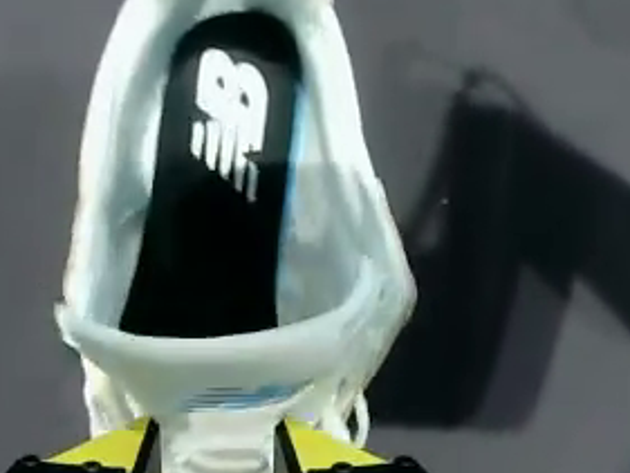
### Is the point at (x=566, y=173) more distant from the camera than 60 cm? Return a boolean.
False

